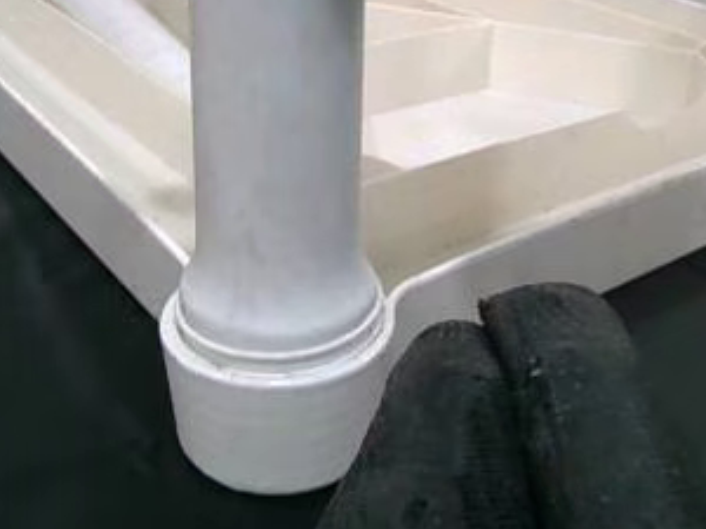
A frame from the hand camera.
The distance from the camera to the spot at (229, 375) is 8.9 in.
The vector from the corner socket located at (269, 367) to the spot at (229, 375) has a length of 0.4 in.
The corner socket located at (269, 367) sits 8.9 in from the camera.
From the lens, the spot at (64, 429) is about 10.4 in away.
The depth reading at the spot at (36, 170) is 14.3 in.
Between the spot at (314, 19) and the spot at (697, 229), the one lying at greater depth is the spot at (697, 229).
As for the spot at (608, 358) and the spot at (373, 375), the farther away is the spot at (373, 375).
